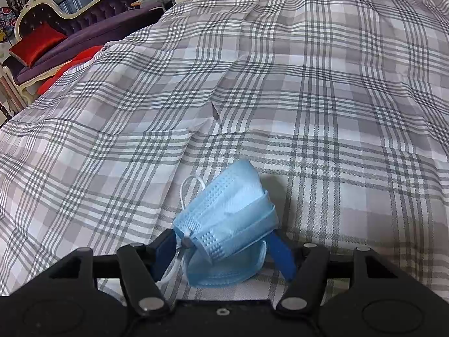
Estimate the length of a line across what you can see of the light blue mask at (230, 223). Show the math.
True size ≈ 5.5 cm
Opposite edges: (181, 240), (274, 209)
Size in the image = √((274 − 181)² + (240 − 209)²) = 98 px
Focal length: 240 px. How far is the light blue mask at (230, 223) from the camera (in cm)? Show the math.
Depth = focal length × true size / size in the image = 240 × 5.5 / 98 = 13.5 cm
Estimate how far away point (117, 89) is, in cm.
36.8
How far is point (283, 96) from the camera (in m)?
0.286
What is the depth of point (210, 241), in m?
0.128
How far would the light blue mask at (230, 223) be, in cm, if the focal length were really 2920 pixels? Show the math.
Depth = focal length × true size / size in the image = 2920 × 5.5 / 98 = 163.9 cm
